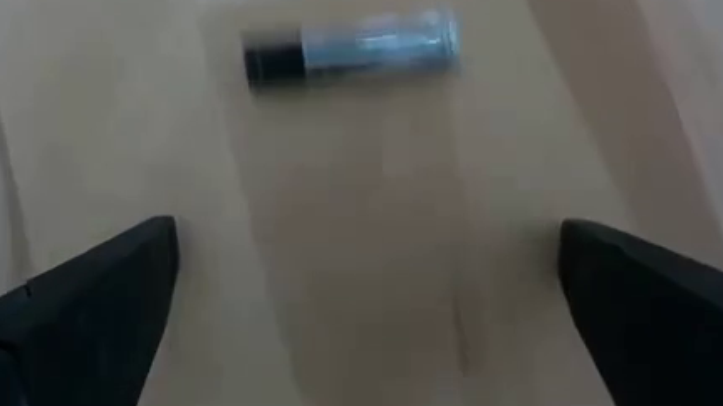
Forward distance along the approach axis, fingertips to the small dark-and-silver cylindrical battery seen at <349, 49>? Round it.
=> 0.02 metres.
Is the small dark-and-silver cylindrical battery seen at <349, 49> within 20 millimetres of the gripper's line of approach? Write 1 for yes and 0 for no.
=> 0
